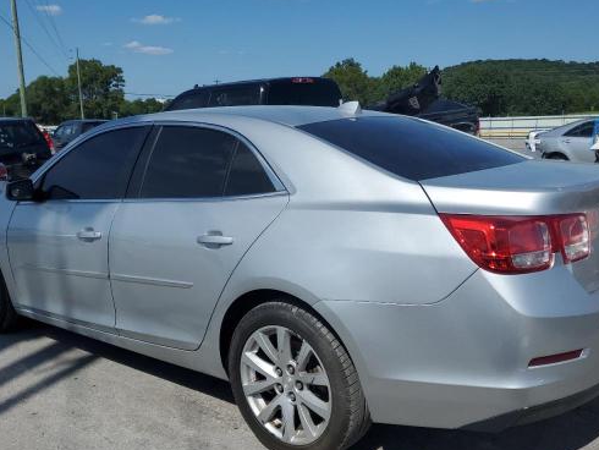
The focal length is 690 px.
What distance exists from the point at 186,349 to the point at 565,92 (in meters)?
75.4

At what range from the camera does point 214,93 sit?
10051 mm

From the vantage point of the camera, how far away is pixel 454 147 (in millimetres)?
3671

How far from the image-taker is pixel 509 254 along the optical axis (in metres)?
2.58

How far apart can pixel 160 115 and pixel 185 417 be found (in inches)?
67.8

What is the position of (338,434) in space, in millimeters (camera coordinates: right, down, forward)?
(166, 901, 2949)

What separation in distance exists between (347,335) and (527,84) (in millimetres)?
77121

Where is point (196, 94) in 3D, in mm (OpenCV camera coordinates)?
(-1530, -1928, 10393)

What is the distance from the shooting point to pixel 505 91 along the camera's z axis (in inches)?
2898

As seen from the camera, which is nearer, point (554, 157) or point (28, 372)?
point (28, 372)

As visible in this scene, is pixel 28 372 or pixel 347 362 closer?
pixel 347 362

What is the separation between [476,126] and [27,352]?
13862 mm

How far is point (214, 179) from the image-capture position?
11.7ft

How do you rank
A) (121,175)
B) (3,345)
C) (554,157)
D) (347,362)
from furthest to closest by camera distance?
1. (554,157)
2. (3,345)
3. (121,175)
4. (347,362)

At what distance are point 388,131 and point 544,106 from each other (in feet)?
238

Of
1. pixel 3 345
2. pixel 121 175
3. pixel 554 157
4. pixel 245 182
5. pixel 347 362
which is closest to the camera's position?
pixel 347 362

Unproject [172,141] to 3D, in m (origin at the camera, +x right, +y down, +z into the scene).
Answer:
(-0.70, -0.46, 3.88)

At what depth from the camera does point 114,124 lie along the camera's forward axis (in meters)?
4.28

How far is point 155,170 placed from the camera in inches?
153

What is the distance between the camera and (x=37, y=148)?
512 inches

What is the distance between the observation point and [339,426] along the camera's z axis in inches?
115

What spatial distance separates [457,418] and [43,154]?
11771 millimetres

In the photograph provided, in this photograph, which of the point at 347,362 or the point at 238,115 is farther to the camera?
the point at 238,115
